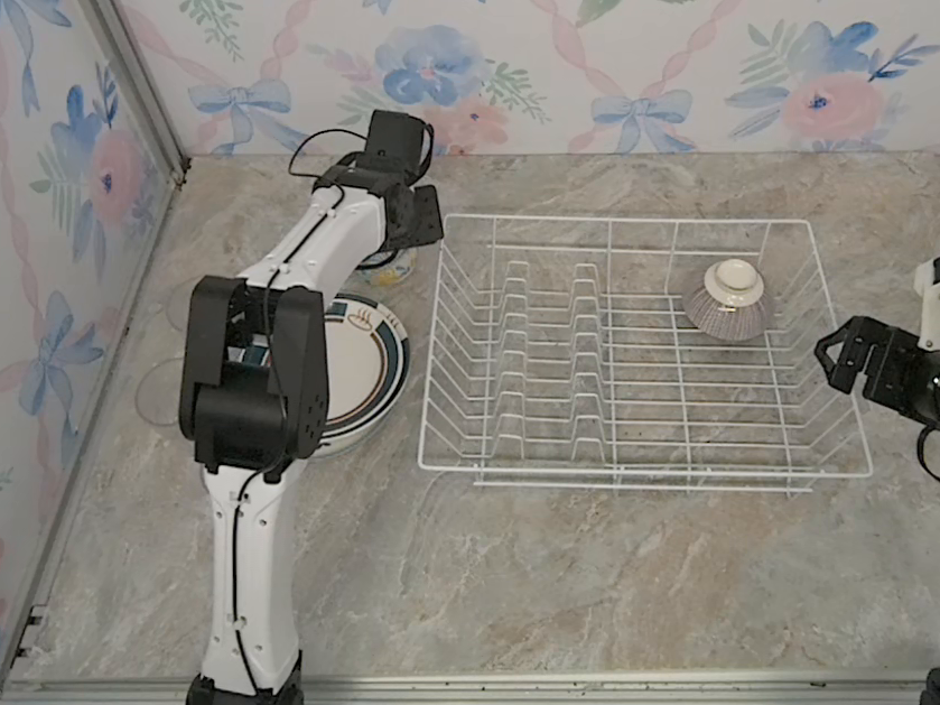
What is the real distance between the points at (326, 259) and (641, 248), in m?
0.563
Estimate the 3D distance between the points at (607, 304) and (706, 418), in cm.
18.3
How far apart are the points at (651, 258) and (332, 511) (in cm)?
51.2
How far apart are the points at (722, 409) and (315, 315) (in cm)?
56.1
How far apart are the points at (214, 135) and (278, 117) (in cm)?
10.6
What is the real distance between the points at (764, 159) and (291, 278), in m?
0.819
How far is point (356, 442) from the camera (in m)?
0.930
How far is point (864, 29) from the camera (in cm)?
109.5
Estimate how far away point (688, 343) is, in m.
1.032
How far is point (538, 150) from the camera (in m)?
1.237
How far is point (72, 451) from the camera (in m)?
0.997
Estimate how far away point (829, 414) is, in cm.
90.6
